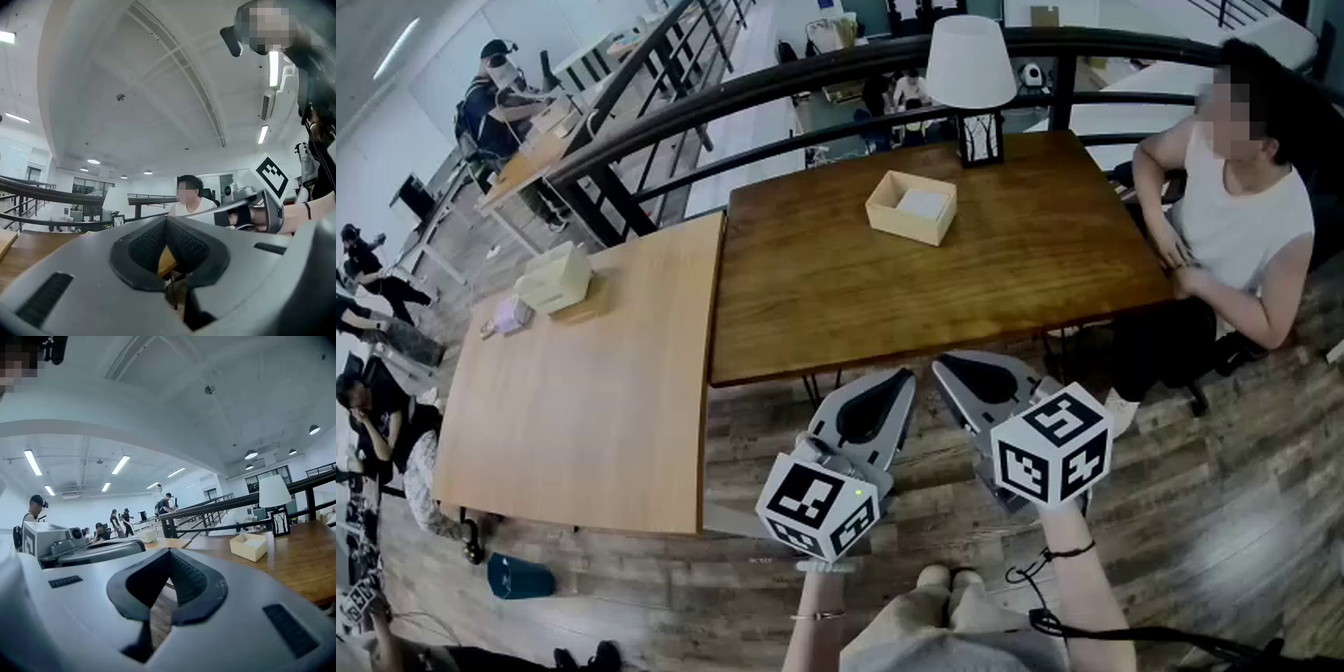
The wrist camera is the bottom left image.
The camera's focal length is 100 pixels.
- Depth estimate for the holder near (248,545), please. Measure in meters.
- 0.356 m
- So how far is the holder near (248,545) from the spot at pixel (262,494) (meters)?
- 0.290 m
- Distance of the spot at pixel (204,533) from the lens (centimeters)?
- 206.2 cm
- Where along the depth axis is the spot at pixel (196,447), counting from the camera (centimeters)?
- 248.9 cm
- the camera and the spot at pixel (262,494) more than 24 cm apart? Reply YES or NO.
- YES
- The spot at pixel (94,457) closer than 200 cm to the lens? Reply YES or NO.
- NO
